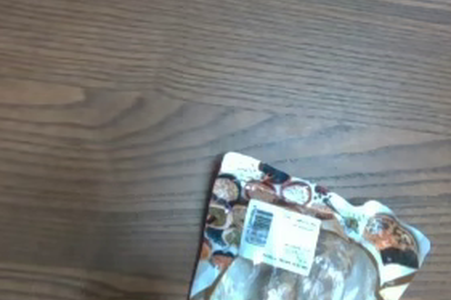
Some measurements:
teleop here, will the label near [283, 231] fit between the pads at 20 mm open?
No.
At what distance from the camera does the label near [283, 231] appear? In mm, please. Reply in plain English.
Somewhere near 340 mm.
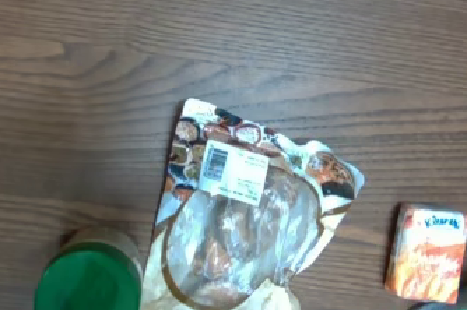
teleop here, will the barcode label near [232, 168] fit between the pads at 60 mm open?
Yes.
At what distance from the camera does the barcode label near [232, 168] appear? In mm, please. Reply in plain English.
Somewhere near 340 mm.
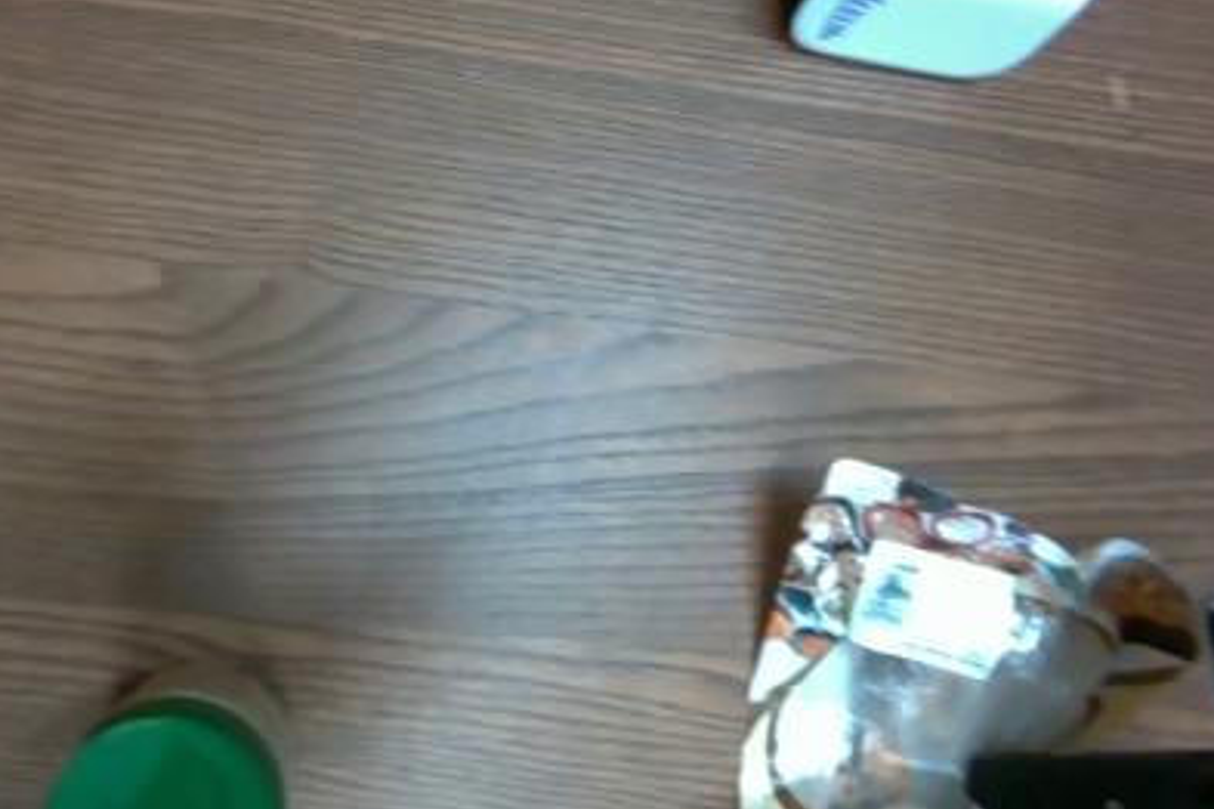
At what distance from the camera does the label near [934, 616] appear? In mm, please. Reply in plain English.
Somewhere near 365 mm.
